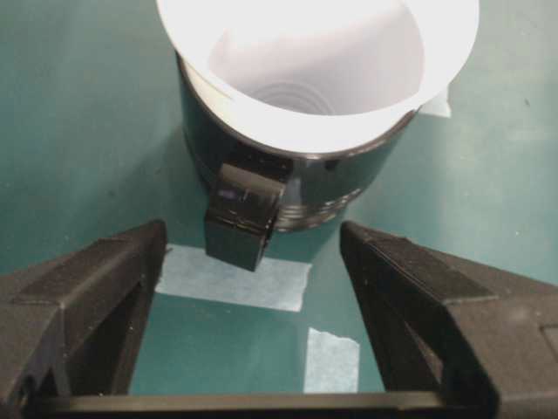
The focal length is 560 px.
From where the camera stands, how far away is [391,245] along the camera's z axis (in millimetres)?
123

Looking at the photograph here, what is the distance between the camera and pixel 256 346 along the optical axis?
18.3 cm

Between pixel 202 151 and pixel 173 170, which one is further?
pixel 173 170

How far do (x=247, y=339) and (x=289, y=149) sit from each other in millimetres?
75

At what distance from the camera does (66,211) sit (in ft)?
0.640

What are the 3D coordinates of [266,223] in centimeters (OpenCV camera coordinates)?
(-0.1, 0.4, 13.3)

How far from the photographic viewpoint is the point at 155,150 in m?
0.207

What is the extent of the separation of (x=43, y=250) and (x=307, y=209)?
0.301 feet

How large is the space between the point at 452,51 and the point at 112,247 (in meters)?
0.093

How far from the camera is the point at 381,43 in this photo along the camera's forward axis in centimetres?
16.4

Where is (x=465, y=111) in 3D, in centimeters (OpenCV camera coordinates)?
(8.0, -3.8, 22.5)

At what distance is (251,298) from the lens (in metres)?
0.189

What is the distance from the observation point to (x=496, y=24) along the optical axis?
9.56 inches

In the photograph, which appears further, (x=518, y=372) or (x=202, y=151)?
(x=202, y=151)

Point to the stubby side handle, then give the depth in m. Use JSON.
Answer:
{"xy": [241, 217], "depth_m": 0.134}

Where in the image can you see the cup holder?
[288, 188]

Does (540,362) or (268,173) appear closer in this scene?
(540,362)

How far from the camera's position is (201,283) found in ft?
0.620

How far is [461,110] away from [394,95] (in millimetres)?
80
